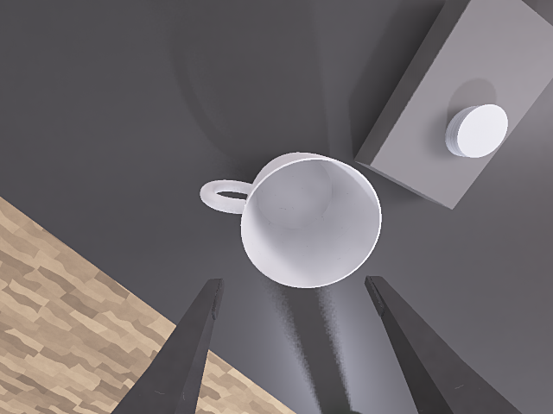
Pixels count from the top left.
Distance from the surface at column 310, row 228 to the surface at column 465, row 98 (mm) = 163 millimetres
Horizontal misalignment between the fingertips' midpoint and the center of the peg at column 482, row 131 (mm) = 169 millimetres
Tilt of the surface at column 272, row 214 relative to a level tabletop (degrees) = 0 degrees
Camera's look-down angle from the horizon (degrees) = 71 degrees
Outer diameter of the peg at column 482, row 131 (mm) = 38 millimetres
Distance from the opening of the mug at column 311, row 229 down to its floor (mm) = 87 millimetres
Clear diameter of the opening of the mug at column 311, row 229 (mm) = 87 millimetres
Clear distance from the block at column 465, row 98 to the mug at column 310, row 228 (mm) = 23 millimetres
